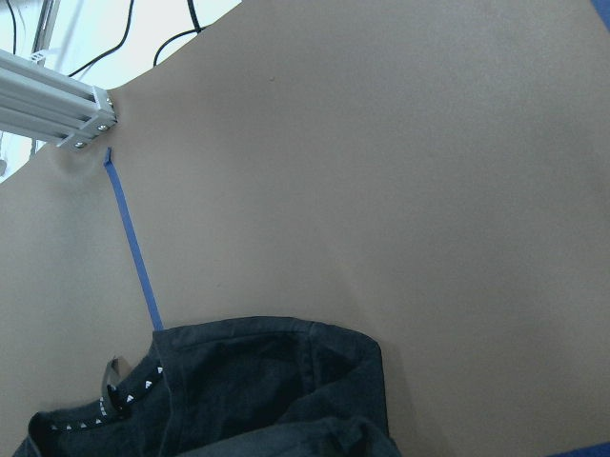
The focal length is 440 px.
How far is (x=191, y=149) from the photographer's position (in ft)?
1.275

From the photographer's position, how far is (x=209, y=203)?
376 millimetres

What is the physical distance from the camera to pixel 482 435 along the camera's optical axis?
27.9 cm

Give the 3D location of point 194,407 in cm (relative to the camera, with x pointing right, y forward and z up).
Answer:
(-9.1, 36.0, -14.7)

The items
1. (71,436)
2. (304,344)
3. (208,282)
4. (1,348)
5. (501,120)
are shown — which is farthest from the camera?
(1,348)

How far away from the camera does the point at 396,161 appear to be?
0.314 m

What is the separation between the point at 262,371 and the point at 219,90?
23.7 cm

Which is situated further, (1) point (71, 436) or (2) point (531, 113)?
(1) point (71, 436)

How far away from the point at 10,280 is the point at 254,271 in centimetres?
30.9

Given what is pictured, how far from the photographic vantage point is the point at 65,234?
44.7cm

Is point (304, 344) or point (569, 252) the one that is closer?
point (569, 252)

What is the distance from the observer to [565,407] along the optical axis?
262 mm

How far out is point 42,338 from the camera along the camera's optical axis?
1.480 ft

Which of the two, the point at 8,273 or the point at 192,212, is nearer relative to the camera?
the point at 192,212

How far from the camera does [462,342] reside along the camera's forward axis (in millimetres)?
288

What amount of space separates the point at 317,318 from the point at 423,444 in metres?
0.109

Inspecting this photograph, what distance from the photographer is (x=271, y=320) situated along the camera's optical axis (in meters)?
0.340

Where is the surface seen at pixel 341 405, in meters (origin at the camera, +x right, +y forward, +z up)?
(0.025, 0.306, -0.124)

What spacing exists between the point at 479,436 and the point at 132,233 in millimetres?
328

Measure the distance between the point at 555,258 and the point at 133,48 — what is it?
0.542 metres

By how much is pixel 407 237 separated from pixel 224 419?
0.203 m

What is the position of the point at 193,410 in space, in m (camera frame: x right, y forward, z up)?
(-0.092, 0.360, -0.150)

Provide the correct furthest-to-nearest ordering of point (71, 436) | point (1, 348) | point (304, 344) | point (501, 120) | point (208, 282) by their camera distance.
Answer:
point (1, 348)
point (71, 436)
point (208, 282)
point (304, 344)
point (501, 120)
